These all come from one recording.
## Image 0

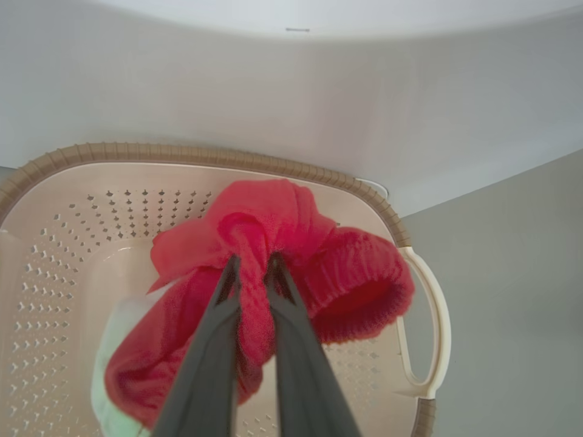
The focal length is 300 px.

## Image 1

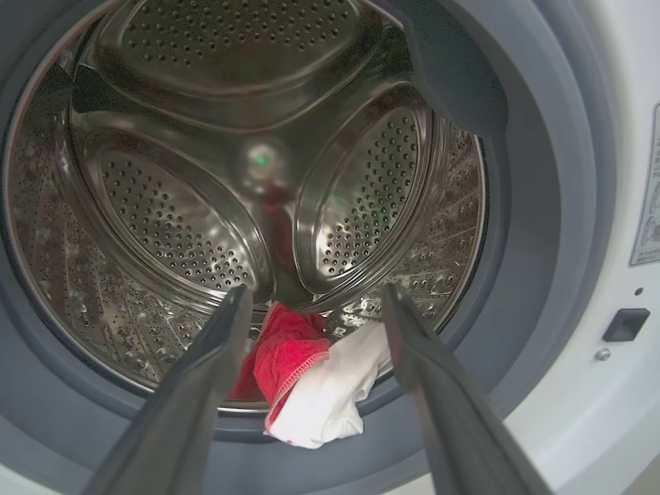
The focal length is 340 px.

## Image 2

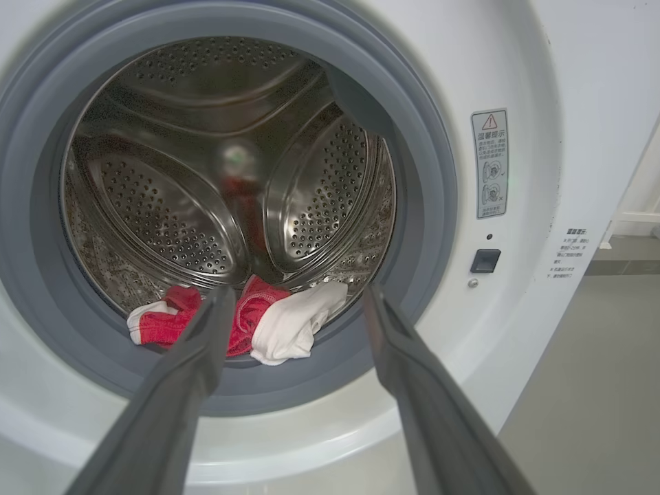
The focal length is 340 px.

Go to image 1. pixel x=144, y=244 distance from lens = 47 centimeters
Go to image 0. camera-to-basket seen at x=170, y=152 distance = 18 centimeters
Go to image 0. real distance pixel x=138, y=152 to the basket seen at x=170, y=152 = 2 centimeters
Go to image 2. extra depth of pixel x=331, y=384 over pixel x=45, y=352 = 9 centimeters
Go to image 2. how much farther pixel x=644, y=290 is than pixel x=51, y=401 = 107 centimeters
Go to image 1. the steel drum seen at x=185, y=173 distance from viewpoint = 44 centimeters
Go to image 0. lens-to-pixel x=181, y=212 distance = 24 centimeters
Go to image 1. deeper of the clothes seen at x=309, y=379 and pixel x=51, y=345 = the clothes seen at x=309, y=379
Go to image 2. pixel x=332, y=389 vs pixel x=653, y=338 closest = pixel x=332, y=389
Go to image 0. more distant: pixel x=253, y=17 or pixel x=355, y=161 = pixel x=355, y=161
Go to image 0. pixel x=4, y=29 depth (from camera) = 10 centimeters
